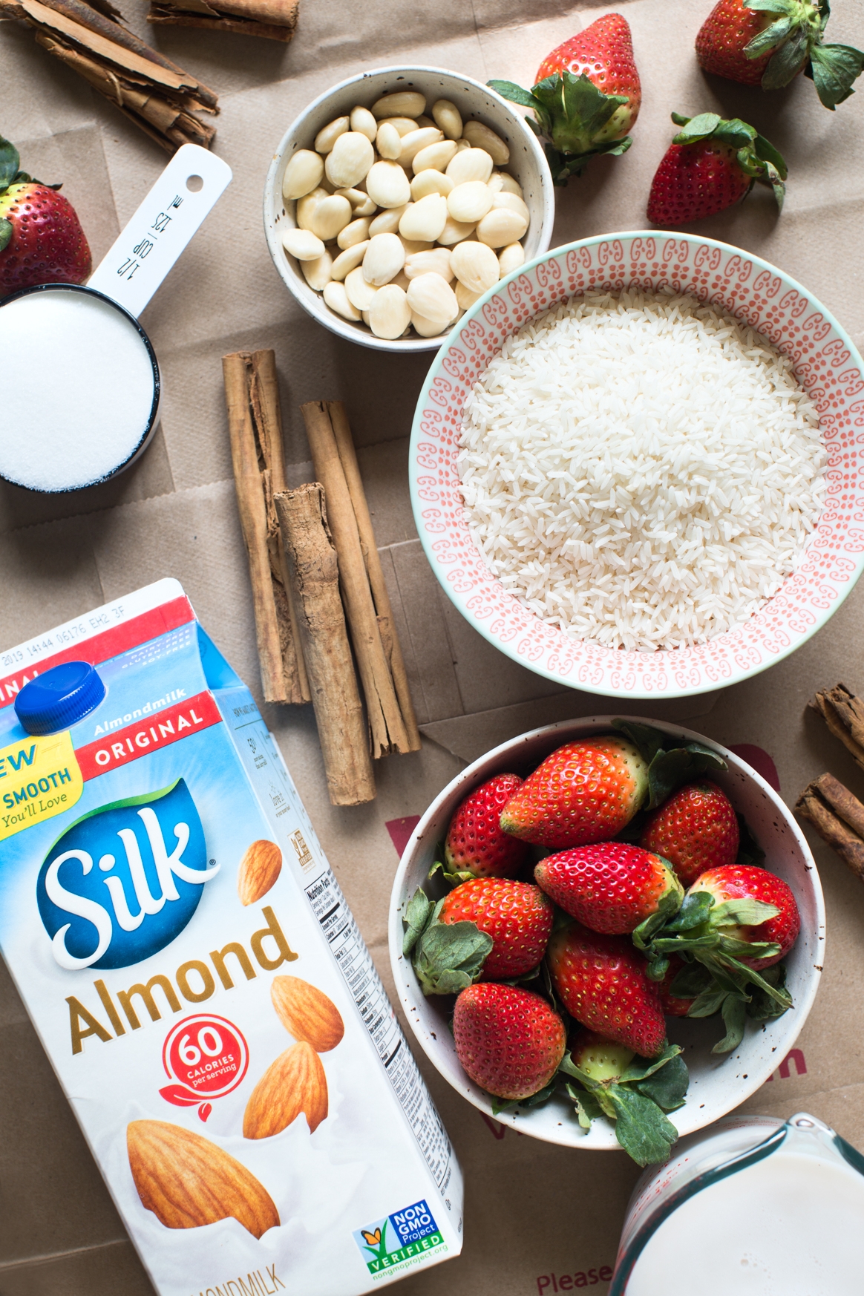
The white bowl of blanched almonds @ (404, 205) has a depth from the camera of 439 millimetres.
The real-world distance between the point at (762, 1023) and the ripe red strawberry @ (584, 96) is approximately 349 millimetres.
The cinnamon stick @ (355, 587) sits 455 millimetres from the camera.
